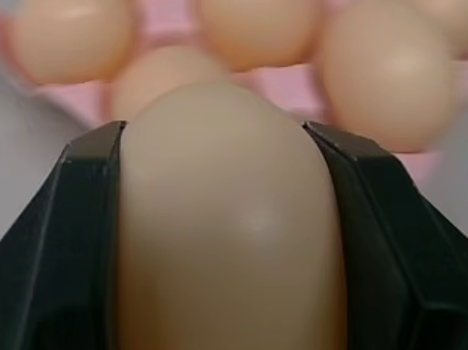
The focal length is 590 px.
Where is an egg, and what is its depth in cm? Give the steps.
Position in the image: (389, 76)
Endpoints: (322, 41), (458, 103)
Span in pixels = √((458 − 322)² + (103 − 41)²) = 149 px
Physical span ≈ 4.2 cm
Distance = focal length × physical span ÷ span in pixels = 590 × 4.2 ÷ 149 = 16.6 cm
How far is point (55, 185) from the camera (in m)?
0.074
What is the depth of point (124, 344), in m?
0.077
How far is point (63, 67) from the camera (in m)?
0.168
